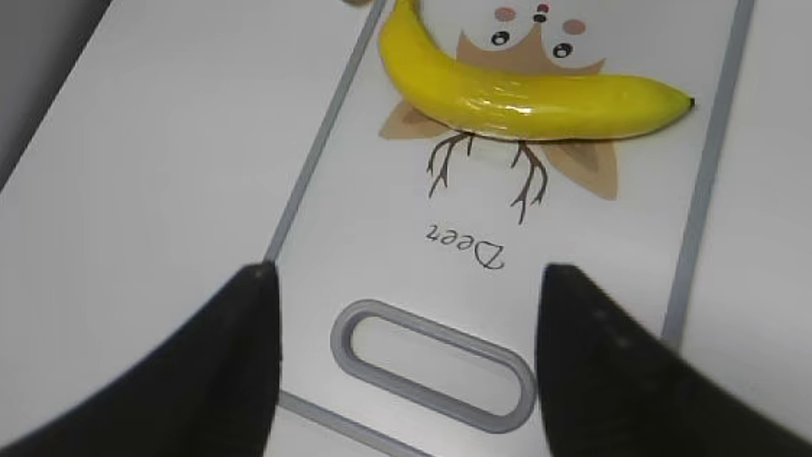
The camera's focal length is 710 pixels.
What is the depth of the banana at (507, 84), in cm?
40.6
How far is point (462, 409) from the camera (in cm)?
36.1
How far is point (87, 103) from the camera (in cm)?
51.0
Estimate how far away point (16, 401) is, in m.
0.43
